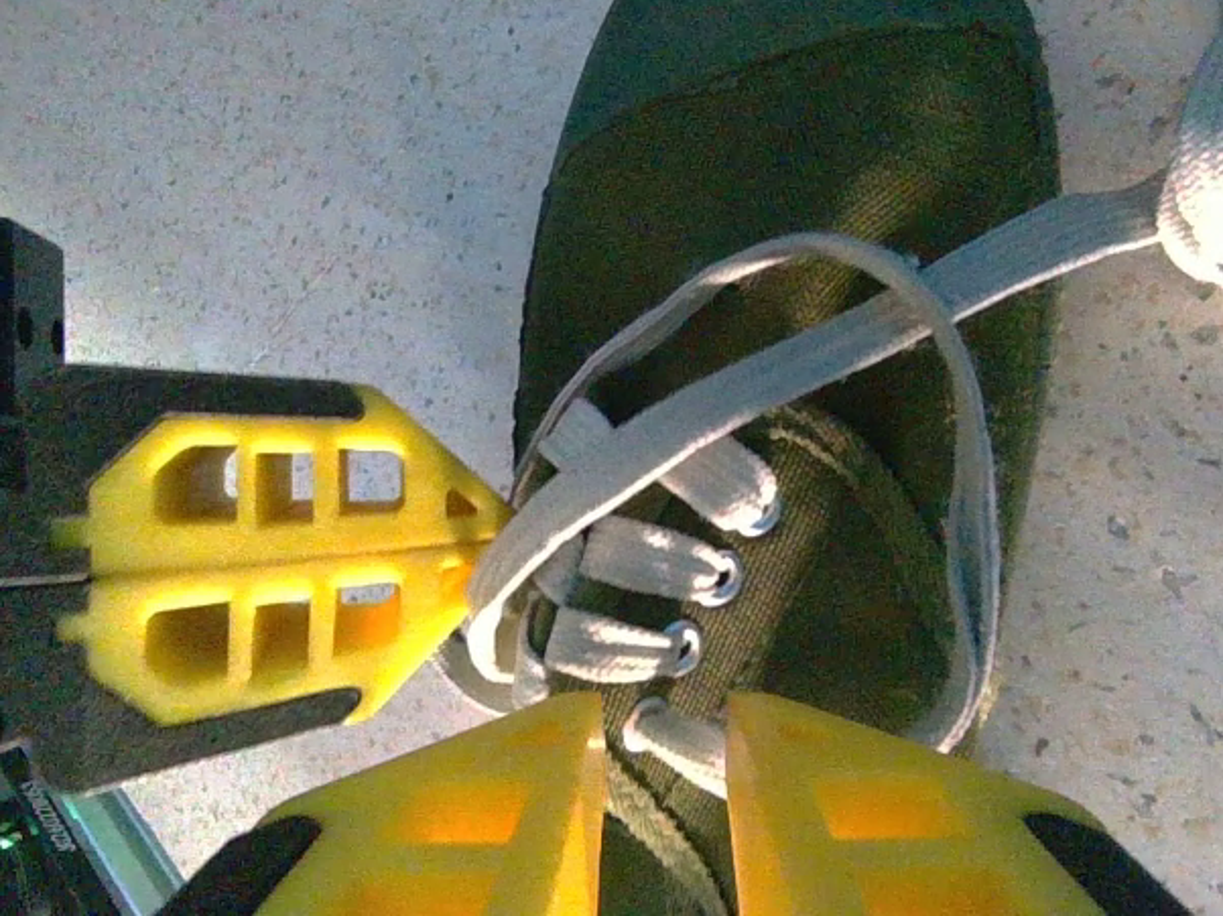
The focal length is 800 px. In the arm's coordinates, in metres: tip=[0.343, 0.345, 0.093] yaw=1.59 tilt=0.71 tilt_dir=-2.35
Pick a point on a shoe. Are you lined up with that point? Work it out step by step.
Shoe: pixel (838, 98)
Spot straight below the gripper: (762, 674)
Offset right in the picture ≈ 0.010 m
Offset up in the picture ≈ 0.088 m
Picture right, in the arm's axes = (cos(yaw), sin(yaw)) = (cos(1.59), sin(1.59)) = (-0.019, 1.000)
Picture up, in the arm's axes = (-sin(yaw), cos(yaw)) = (-1.000, -0.019)
Move = offset right × picture right + offset up × picture up = 0.010 × (-0.019, 1.000) + 0.088 × (-1.000, -0.019) = (-0.088, 0.008) m
New position = tip + move = (0.343, 0.345) + (-0.088, 0.008) = (0.255, 0.353) m
Length of the move = √((-0.088)² + 0.008²) = 0.088 m
Lined up (within 0.02 m)? 0.088 ≥ 0.02, so no
